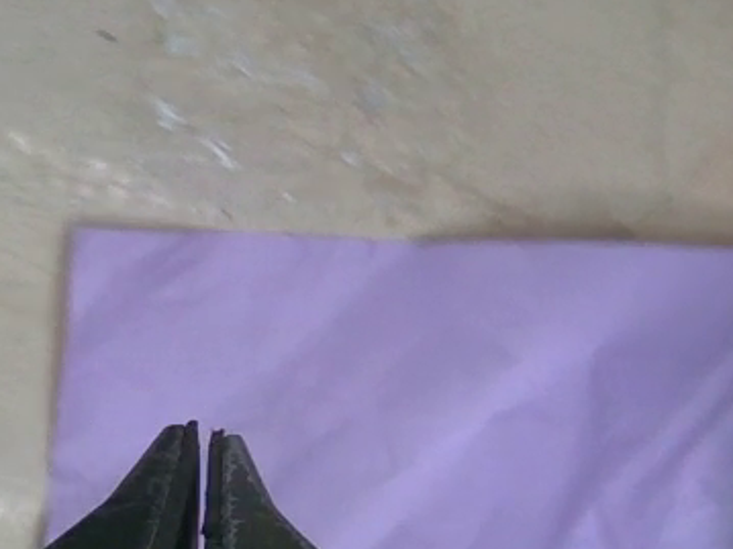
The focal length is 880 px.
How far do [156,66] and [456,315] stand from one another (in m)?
0.110

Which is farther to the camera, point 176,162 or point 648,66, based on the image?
point 648,66

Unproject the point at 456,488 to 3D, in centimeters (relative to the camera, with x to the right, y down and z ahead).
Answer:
(2.6, 6.5, 26.8)

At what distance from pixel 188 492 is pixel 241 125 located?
5.65 inches

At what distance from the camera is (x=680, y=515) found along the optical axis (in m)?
0.334

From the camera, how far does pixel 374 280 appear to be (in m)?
0.257

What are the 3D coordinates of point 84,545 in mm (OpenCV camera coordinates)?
(-30, 29, 88)

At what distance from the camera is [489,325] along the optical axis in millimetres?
262

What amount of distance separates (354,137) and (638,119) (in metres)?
0.101

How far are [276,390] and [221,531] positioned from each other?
154mm

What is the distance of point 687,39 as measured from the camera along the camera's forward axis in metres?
0.299

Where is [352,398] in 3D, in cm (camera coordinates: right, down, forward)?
(-0.5, 3.6, 25.1)

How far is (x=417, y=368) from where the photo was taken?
25.6 cm

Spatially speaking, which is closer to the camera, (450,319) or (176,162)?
(176,162)

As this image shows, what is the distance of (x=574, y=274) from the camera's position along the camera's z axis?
269 mm

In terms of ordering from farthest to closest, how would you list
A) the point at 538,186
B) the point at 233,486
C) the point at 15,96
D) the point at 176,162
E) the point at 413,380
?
1. the point at 538,186
2. the point at 413,380
3. the point at 176,162
4. the point at 15,96
5. the point at 233,486

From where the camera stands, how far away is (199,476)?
115 mm

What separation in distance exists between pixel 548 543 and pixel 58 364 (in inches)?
6.87

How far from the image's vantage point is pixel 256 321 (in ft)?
0.800

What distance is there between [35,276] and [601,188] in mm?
178

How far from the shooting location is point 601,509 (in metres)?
0.311

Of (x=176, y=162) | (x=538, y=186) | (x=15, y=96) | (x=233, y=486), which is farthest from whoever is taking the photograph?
(x=538, y=186)
